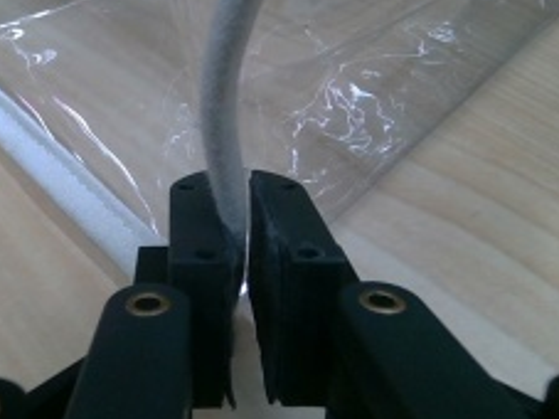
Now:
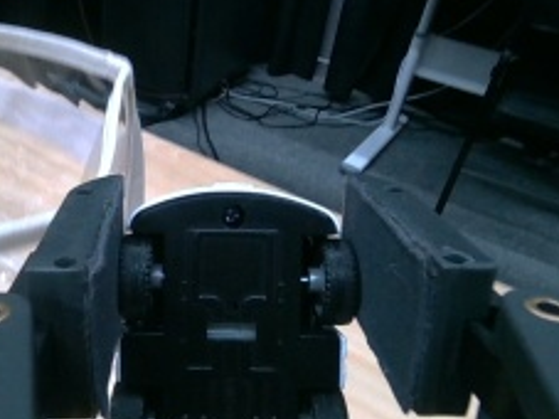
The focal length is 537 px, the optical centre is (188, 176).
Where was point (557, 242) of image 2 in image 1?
out of view
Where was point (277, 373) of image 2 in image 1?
moved
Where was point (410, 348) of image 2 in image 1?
on the gripper
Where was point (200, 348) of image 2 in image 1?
moved
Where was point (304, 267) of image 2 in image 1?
moved
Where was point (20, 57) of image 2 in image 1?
out of view
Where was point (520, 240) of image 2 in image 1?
out of view
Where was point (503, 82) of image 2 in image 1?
out of view
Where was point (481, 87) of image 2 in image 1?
out of view
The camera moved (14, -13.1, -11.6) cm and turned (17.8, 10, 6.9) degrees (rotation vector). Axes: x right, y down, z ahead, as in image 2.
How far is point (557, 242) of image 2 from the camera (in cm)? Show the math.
In image 1: out of view, so can't triangulate
Depth ≈ 144.5 cm
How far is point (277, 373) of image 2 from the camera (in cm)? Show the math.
In image 1: it moved, so can't triangulate
Depth ≈ 9.2 cm
